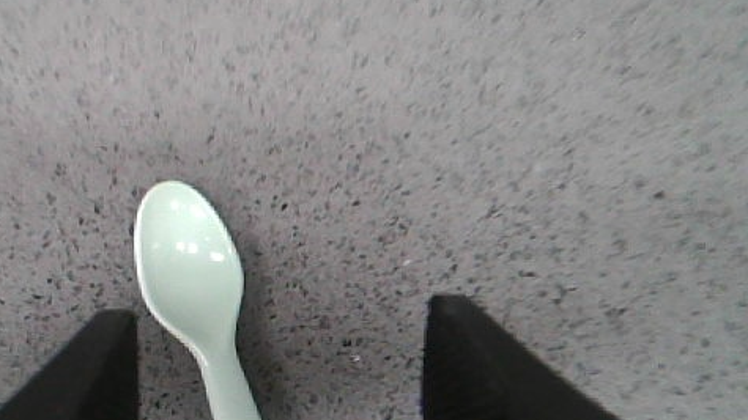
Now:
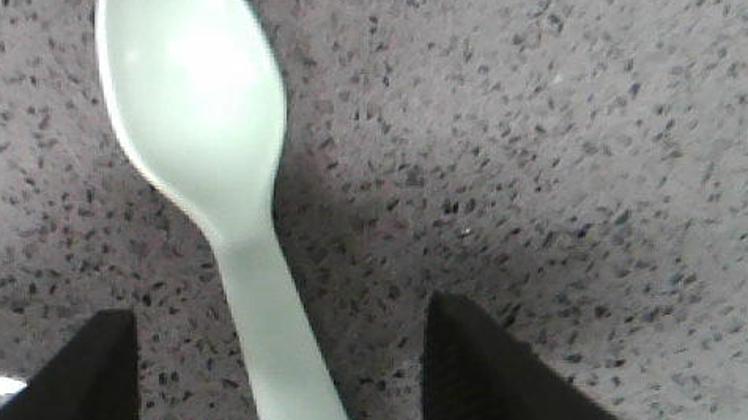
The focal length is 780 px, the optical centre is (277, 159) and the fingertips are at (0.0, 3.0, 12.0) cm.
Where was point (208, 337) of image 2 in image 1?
out of view
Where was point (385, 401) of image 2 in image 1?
out of view
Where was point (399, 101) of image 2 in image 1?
[312, 276]
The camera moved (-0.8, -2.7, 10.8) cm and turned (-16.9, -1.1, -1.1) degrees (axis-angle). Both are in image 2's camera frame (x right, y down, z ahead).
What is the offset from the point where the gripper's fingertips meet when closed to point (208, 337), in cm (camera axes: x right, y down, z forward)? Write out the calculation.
Match in image 1: out of view, so can't triangulate
Depth by eye ≈ 15.8 cm
Right of the camera = (x - centre x) · depth / focal length = (208 - 277) · 15.8 / 780 = -1.4 cm
Down from the camera = (y - centre y) · depth / focal length = (337 - 159) · 15.8 / 780 = 3.6 cm
From the fingertips = (right, down, depth) - fingertips = (-1.4, 3.6, 15.8) - (0.0, 3.0, 12.0) = (-1.4, 0.6, 3.8) cm
Is that point where the fingertips would close? no
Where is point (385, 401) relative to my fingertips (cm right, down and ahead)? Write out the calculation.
Match in image 1: out of view, so can't triangulate
Depth by eye ≈ 16.1 cm
Right of the camera = (x - centre x) · depth / focal length = (385 - 277) · 16.1 / 780 = 2.2 cm
Down from the camera = (y - centre y) · depth / focal length = (401 - 159) · 16.1 / 780 = 5.0 cm
From the fingertips = (right, down, depth) - fingertips = (2.2, 5.0, 16.1) - (0.0, 3.0, 12.0) = (2.2, 2.0, 4.1) cm
Is that point where the fingertips would close? no
